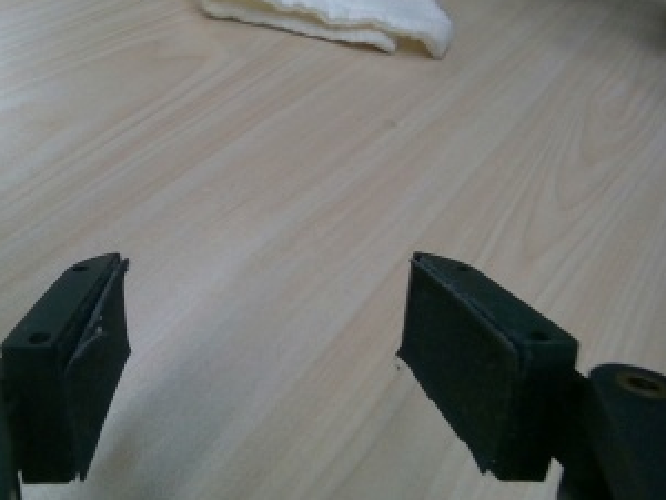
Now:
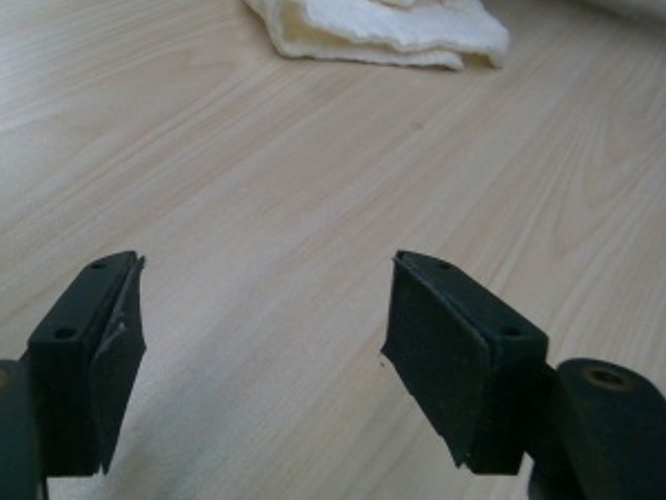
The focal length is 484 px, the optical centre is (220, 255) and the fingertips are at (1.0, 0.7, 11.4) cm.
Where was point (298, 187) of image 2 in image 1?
[264, 187]
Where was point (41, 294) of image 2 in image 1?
out of view
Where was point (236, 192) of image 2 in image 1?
[199, 191]
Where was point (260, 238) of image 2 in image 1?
[223, 240]
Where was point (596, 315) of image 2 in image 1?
[563, 320]
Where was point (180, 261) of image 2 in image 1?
[140, 262]
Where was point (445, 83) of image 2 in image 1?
[423, 76]
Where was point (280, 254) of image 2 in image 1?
[243, 257]
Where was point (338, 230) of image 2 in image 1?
[303, 232]
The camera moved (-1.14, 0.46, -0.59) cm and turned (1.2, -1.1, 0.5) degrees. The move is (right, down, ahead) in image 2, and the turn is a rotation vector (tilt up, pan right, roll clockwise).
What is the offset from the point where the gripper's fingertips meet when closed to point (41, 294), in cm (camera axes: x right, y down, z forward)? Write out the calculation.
Match in image 1: out of view, so can't triangulate
Estimated depth ≈ 15.5 cm
Right of the camera = (x − centre x) × depth ÷ focal length = (41 − 220) × 15.5 ÷ 484 = -5.7 cm
Down from the camera = (y − centre y) × depth ÷ focal length = (294 − 255) × 15.5 ÷ 484 = 1.2 cm
From the fingertips = (right, down, depth) − fingertips = (-5.7, 1.2, 15.5) − (1.0, 0.7, 11.4) = (-6.7, 0.5, 4.1) cm
If I closed now, would that point be between the fingertips? no
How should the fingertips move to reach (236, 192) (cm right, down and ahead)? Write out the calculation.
Match in image 1: (199, 191)
Lens distortion: small
With the camera's turn undone = (199, 191) rotated by (-1.2, 1.1, -0.5) degrees = (208, 201)
Shift in x = 208 − 236 = -28 px
Pixels from centre = 208 − 220 = -12 px
Depth = (focal length × move right − pixels from centre × move ahead) ÷ shift = (484 × (-1.14) − (-12) × (-0.59)) ÷ (-28) = (-551.76 − 7.08) ÷ (-28) = -558.84 ÷ (-28) = 20.0 cm
Right of the camera = (x − centre x) × depth ÷ focal length = (236 − 220) × 20.0 ÷ 484 = 0.7 cm
Down from the camera = (y − centre y) × depth ÷ focal length = (192 − 255) × 20.0 ÷ 484 = -2.6 cm
From the fingertips = (right, down, depth) − fingertips = (0.7, -2.6, 20.0) − (1.0, 0.7, 11.4) = (-0.3, -3.3, 8.6) cm
If I closed now, would that point be between the fingertips? no
